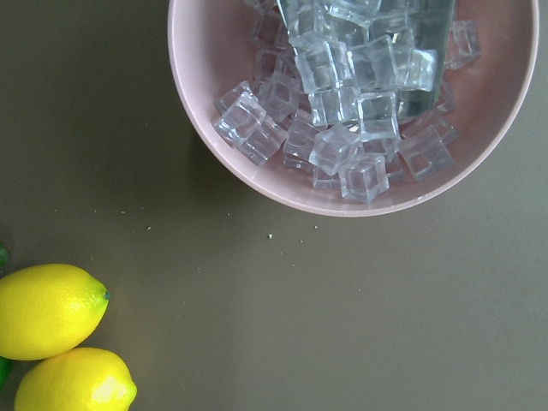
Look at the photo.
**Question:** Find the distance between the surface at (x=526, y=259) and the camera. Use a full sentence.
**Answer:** The distance between the camera and the surface at (x=526, y=259) comes out to 0.320 m.

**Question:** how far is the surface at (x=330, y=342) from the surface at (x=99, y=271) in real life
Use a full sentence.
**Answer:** The actual distance between the surface at (x=99, y=271) and the surface at (x=330, y=342) is close to 0.201 m.

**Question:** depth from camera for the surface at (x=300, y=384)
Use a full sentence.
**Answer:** The distance from the camera to the surface at (x=300, y=384) is 0.332 m.

